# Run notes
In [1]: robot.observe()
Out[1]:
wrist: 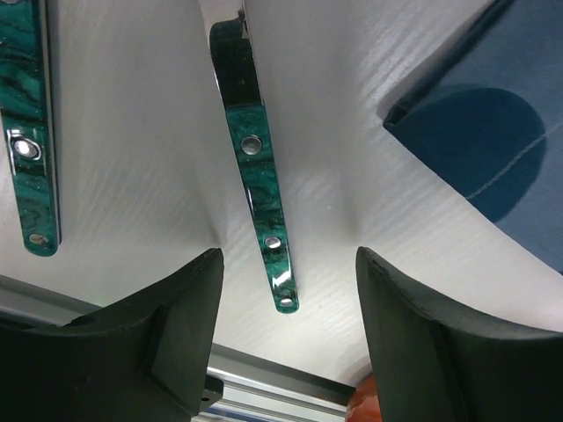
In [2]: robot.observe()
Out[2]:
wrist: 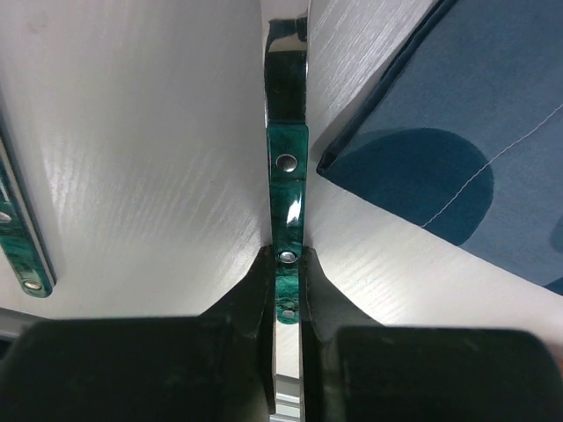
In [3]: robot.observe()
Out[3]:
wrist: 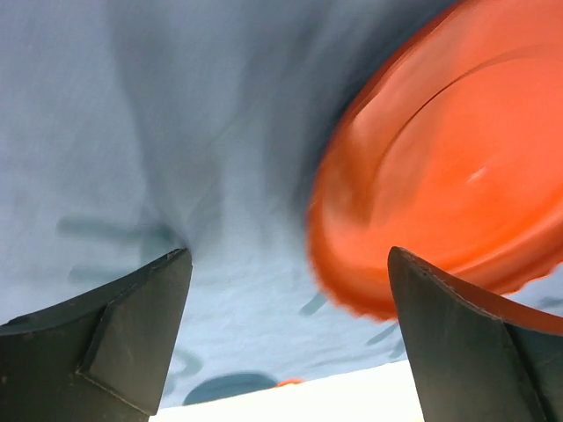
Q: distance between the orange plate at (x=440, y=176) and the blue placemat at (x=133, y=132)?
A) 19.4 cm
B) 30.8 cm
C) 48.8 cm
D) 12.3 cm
D) 12.3 cm
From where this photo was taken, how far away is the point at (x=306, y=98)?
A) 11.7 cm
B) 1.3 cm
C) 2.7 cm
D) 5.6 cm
A) 11.7 cm
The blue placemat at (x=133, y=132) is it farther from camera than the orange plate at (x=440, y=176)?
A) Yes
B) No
B) No
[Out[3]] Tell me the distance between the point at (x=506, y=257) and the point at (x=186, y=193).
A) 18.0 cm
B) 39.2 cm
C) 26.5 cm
A) 18.0 cm
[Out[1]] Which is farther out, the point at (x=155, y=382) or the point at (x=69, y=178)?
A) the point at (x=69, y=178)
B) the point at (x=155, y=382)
A) the point at (x=69, y=178)
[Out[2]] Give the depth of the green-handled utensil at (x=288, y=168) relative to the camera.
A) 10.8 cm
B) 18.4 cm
A) 10.8 cm
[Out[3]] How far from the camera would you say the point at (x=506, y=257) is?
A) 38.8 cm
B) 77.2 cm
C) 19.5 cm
C) 19.5 cm
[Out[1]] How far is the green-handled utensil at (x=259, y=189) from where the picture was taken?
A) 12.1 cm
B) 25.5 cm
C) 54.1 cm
A) 12.1 cm
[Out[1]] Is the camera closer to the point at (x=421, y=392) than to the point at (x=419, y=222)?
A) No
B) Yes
B) Yes
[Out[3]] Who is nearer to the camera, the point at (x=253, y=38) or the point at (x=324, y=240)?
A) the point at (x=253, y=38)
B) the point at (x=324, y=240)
A) the point at (x=253, y=38)
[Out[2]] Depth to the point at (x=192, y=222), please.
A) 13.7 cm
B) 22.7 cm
A) 13.7 cm
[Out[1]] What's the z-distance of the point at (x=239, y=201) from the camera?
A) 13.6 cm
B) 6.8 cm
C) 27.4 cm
A) 13.6 cm
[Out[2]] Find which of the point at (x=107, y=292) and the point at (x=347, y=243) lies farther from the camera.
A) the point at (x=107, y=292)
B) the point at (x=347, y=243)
A) the point at (x=107, y=292)
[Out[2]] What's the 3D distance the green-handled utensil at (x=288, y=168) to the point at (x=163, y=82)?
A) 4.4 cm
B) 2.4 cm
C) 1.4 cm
A) 4.4 cm
